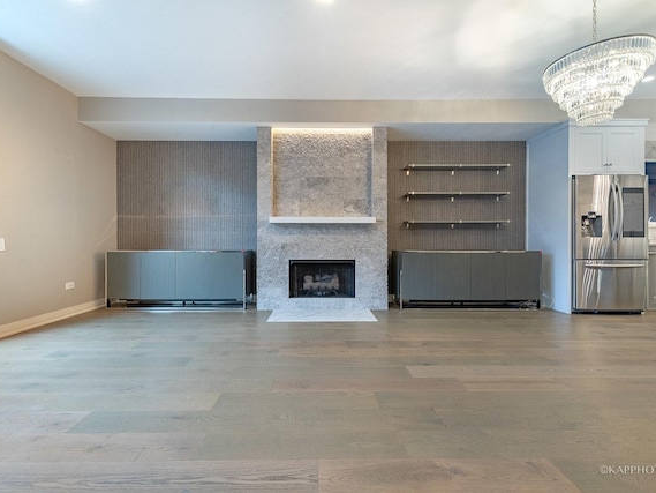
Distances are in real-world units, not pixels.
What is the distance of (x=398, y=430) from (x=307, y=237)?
11.5 feet

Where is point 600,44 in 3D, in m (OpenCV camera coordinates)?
(2.08, -1.54, 2.68)

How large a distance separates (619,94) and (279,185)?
3802mm

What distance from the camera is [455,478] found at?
1.34 meters

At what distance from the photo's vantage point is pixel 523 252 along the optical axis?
16.4 ft

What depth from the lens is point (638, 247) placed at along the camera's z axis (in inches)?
181

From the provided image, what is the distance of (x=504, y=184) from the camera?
5.67 m

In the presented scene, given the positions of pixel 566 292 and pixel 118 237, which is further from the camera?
pixel 118 237

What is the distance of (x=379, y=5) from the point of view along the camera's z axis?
285cm

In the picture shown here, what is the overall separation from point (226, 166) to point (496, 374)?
4.80m

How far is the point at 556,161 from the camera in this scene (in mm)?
4911

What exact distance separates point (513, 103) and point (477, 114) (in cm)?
50

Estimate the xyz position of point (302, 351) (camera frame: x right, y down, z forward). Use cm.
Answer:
(-22, 90, 298)

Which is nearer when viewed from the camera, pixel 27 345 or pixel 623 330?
pixel 27 345

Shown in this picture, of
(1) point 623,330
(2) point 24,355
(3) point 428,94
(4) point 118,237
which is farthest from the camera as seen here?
(4) point 118,237

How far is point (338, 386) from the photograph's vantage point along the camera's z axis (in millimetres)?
2221

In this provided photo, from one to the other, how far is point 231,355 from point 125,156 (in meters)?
4.35

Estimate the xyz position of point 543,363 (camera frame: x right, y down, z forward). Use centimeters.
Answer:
(165, 89, 268)

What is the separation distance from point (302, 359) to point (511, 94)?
4.25 metres

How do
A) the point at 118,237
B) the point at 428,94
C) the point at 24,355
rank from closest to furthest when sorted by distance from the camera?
the point at 24,355, the point at 428,94, the point at 118,237

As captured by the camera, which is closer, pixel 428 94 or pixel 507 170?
pixel 428 94

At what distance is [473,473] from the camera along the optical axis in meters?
1.37

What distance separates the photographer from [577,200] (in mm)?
4607
